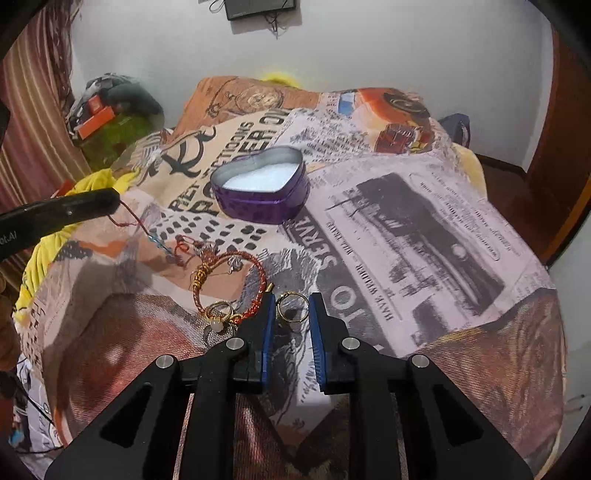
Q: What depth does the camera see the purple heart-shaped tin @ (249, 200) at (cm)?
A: 19.4 cm
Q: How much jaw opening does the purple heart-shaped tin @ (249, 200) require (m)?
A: 0.091 m
